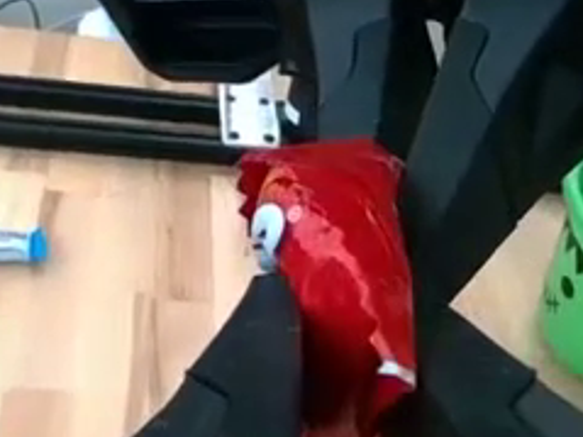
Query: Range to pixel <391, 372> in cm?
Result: 8.6 cm
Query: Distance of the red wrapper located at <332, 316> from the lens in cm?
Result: 9.3 cm
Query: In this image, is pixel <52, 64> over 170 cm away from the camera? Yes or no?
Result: no
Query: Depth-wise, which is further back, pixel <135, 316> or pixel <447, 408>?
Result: pixel <135, 316>
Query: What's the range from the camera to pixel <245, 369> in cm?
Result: 7.7 cm
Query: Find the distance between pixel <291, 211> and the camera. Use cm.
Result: 10.3 cm
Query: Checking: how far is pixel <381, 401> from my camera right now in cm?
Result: 8.9 cm
